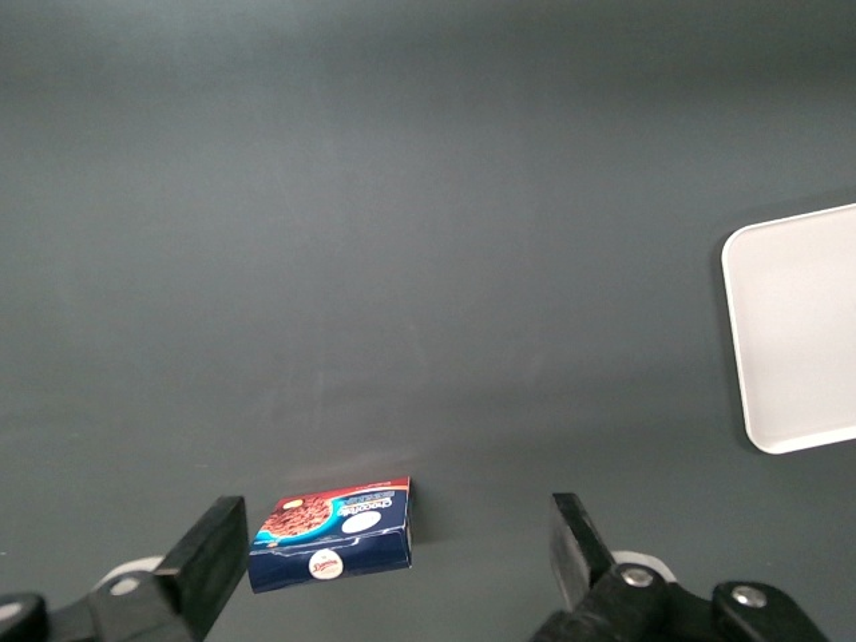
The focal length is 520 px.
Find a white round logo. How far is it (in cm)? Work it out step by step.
Pixel: (325, 565)
Edges: (309, 564), (343, 564)
Span in pixels = 343 - 309 = 34 px
Real span ~ 2.7 cm
Distance = focal length * real span / span in pixels = 520 * 2.7 / 34 = 41.3 cm
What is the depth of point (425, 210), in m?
0.507
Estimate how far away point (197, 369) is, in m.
0.526
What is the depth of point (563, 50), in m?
0.492
